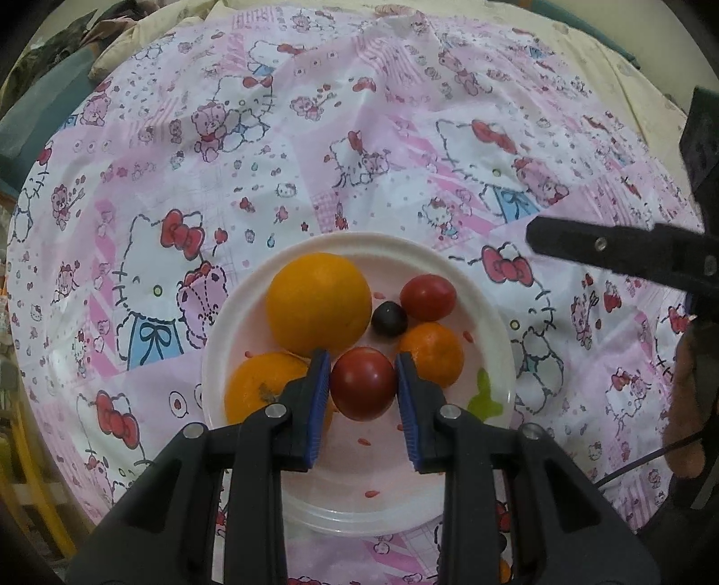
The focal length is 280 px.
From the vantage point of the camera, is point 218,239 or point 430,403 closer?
point 430,403

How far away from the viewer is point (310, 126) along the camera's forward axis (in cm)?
23.3

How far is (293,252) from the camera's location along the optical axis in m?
0.179

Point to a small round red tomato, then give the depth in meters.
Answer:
(363,383), 0.104 meters

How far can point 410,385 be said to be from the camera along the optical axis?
9.3 centimetres

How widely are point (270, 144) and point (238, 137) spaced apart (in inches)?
1.63

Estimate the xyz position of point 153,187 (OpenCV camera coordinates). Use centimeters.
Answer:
(-19.9, -9.7, 19.6)

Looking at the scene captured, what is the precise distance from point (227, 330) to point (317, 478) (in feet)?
0.365

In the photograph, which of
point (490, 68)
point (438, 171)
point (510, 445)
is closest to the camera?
point (510, 445)

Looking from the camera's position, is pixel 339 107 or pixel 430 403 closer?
pixel 430 403

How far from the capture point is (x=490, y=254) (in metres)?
0.201

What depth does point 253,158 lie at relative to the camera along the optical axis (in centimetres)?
21.8

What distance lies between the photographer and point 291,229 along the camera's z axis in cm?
19.5

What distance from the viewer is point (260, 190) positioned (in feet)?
0.666

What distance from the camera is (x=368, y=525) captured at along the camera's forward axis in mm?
119

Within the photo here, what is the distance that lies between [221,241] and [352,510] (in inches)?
8.09

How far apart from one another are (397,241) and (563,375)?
0.560ft

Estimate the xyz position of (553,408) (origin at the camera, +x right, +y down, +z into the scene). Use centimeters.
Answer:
(14.8, 9.2, 16.1)
